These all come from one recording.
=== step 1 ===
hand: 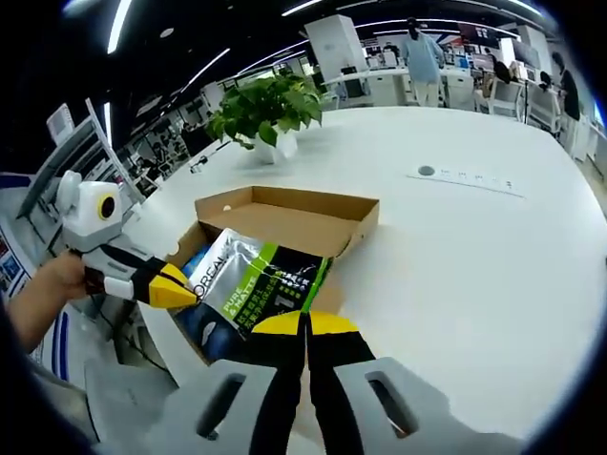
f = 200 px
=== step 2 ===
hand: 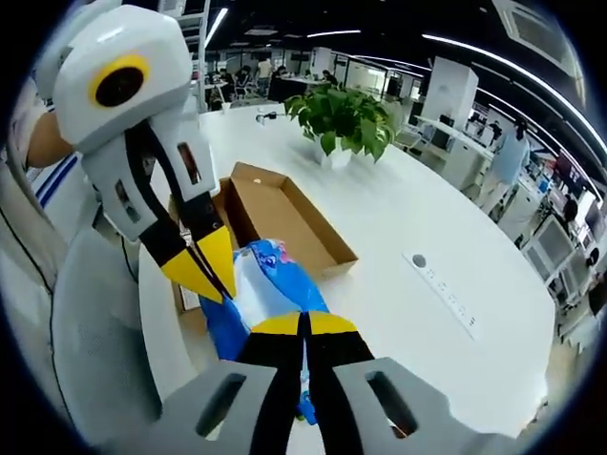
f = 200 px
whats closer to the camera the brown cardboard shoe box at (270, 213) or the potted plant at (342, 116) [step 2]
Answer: brown cardboard shoe box
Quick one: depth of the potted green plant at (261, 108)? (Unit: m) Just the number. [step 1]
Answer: 0.478
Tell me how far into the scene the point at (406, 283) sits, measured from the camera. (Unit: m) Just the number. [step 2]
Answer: 0.375
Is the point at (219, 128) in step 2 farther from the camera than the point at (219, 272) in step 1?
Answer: Yep.
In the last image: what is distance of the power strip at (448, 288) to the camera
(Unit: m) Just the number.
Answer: 0.365
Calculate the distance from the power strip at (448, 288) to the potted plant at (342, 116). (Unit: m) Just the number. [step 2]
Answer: 0.539
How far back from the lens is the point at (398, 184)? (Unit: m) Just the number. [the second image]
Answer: 0.666
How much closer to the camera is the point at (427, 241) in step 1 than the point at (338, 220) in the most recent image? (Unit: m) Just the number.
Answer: 0.233
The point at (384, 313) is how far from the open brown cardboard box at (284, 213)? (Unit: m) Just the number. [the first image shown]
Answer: 0.249
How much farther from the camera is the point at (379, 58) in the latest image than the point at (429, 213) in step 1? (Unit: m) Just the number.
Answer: 3.849
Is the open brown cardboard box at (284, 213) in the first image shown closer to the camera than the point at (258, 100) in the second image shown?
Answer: Yep.
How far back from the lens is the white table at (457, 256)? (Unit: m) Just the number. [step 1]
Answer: 0.227
